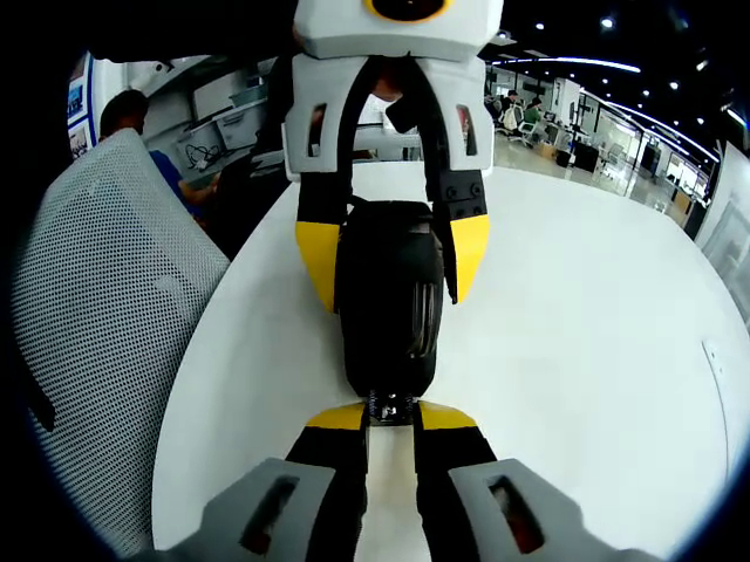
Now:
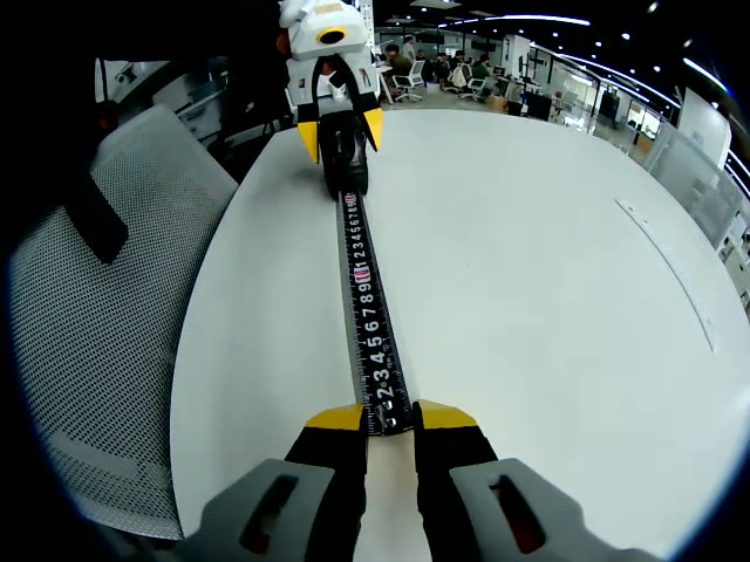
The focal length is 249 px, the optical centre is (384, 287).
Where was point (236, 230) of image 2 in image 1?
[203, 380]
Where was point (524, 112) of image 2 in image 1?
[571, 163]
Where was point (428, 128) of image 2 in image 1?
[509, 205]
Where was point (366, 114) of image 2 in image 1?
[453, 221]
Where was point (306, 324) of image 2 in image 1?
out of view
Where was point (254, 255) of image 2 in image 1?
[226, 463]
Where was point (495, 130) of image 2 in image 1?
[585, 217]
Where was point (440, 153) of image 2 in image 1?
[536, 274]
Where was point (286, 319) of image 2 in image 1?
out of view
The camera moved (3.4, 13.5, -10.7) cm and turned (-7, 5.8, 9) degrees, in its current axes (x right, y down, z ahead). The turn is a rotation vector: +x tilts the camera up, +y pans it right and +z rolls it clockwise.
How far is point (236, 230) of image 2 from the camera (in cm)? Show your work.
Same point in image 1: (203, 380)
Lens distortion: too large to triangulate
Depth by eye ≈ 23.5 cm
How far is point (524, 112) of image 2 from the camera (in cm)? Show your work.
Same point in image 1: (571, 163)
Lens distortion: too large to triangulate
Depth by eye ≈ 292.3 cm
